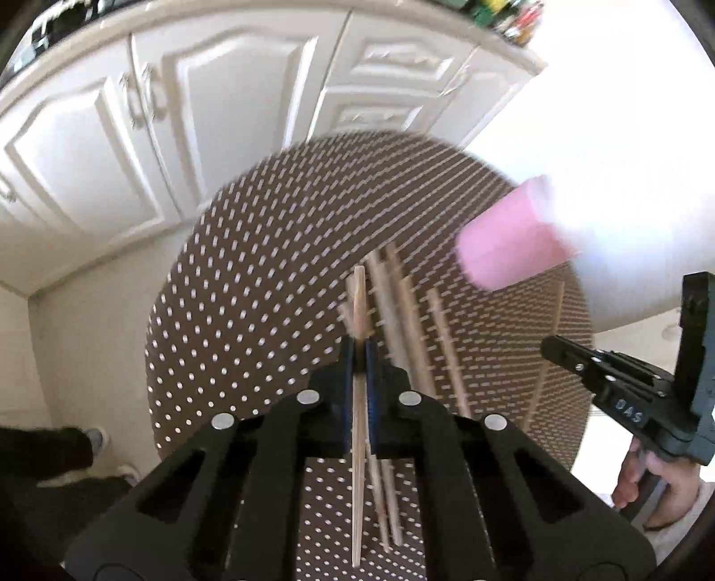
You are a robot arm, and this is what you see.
The scene depth at the point at (511, 136) is 90.5 centimetres.
Of the point at (281, 256) and the point at (307, 409), the one farther from the camera is the point at (281, 256).
The real-world distance between the point at (339, 48) and the point at (511, 136) is approximately 82.4 centimetres.
Comparing how far the point at (285, 326) and the point at (339, 48) are from the camera, the nearer is the point at (285, 326).
From where the picture was taken, the point at (433, 167) is about 30.2 centimetres away.
Along the camera's viewing axis, the point at (206, 224) is 19.4 centimetres out.
Measured in 3D, the distance from the point at (281, 256) to the point at (285, 326) is 5.4 centimetres.
A straight line from the point at (206, 224) to the point at (433, 167) would be 25.2 centimetres long.
